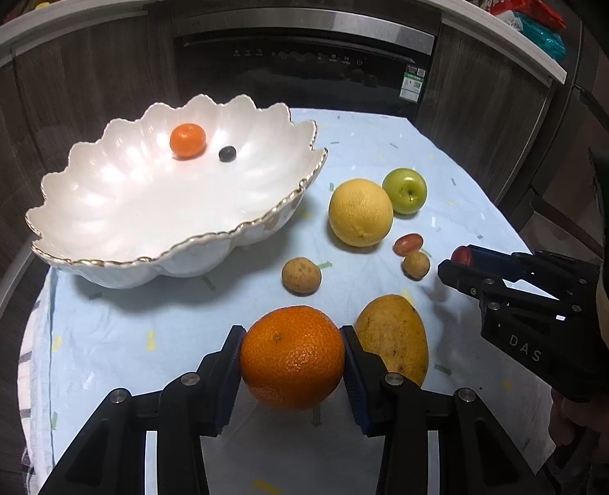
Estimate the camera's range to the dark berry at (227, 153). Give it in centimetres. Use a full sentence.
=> Measured from the camera, the dark berry at (227, 153) is 26.8 cm away.
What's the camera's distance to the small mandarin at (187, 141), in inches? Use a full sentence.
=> The depth of the small mandarin at (187, 141) is 10.0 in.
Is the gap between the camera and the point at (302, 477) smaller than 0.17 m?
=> Yes.
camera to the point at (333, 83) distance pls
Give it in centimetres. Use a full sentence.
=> The point at (333, 83) is at a depth of 46.8 cm.
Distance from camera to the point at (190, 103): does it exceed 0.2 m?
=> Yes.
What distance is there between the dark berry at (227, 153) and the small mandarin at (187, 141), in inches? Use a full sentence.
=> As the crow flies, the dark berry at (227, 153) to the small mandarin at (187, 141) is 2.1 in.
